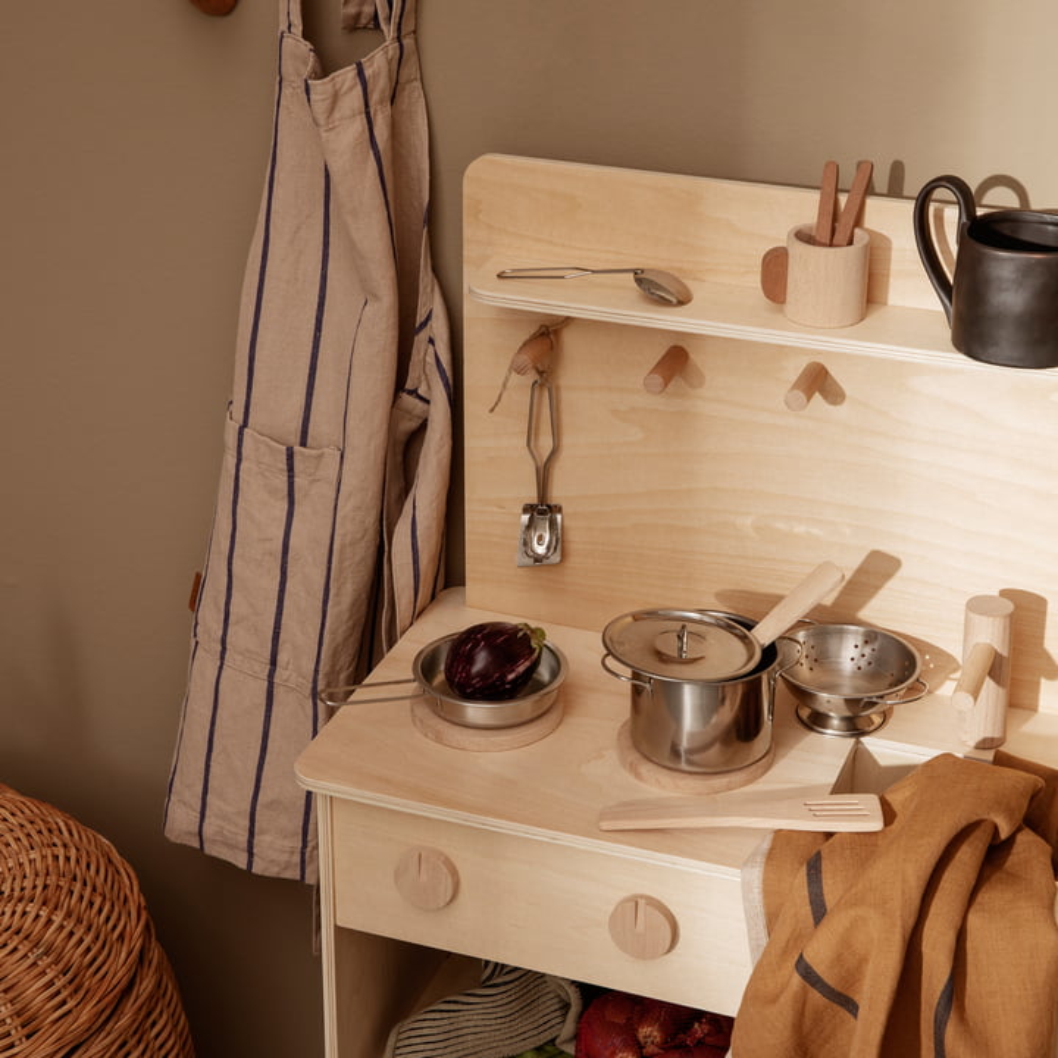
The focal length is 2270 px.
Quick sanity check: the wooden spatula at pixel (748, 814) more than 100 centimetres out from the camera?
yes
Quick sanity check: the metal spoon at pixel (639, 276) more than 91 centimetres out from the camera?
yes
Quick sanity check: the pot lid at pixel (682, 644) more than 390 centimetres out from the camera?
no
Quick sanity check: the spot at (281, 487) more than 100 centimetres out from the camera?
yes
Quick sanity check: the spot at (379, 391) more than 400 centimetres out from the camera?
no
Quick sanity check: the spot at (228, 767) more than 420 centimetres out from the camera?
no
